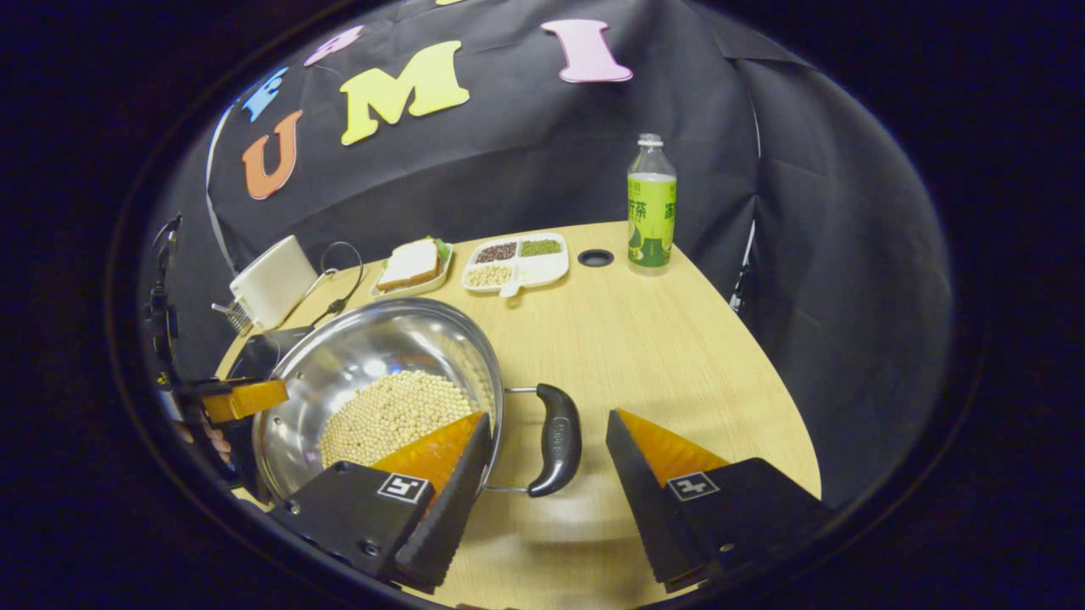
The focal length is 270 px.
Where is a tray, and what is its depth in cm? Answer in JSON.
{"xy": [540, 269], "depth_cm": 37.6}
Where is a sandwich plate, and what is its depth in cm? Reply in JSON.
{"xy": [438, 280], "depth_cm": 40.7}
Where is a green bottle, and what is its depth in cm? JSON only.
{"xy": [653, 179], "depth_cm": 26.0}
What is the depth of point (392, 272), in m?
0.406
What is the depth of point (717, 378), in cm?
20.7
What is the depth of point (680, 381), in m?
0.215
